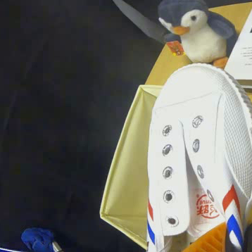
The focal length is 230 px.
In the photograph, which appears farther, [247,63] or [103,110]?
[103,110]

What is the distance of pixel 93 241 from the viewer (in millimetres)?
1131

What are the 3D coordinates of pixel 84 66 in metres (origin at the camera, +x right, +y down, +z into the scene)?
(-0.200, -0.276, 0.960)

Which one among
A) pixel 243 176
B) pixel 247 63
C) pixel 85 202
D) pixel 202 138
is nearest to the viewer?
pixel 243 176

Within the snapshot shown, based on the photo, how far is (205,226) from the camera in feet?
0.428

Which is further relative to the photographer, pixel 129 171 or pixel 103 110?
pixel 103 110

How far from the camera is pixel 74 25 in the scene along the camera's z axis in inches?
34.60

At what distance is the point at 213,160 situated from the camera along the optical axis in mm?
124

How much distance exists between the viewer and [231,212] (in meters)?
0.107

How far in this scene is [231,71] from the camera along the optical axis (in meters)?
0.384

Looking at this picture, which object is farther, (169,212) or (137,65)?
(137,65)

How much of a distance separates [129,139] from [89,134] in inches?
26.23

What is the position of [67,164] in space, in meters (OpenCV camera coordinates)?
(-0.281, 0.184, 1.024)

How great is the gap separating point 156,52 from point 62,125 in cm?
57.9

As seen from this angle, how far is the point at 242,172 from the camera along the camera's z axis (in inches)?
4.53

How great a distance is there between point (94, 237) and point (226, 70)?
1.153 metres

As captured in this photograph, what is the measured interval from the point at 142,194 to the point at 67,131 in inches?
25.98

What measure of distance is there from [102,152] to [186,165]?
97.1cm

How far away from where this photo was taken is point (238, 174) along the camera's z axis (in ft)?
0.378

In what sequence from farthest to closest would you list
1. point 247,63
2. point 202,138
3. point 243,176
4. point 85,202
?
point 85,202
point 247,63
point 202,138
point 243,176

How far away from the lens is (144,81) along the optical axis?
109.8 cm

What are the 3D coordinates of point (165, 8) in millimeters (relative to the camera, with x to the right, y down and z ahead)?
(49, -260, 401)

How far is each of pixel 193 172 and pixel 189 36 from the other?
39.5 centimetres
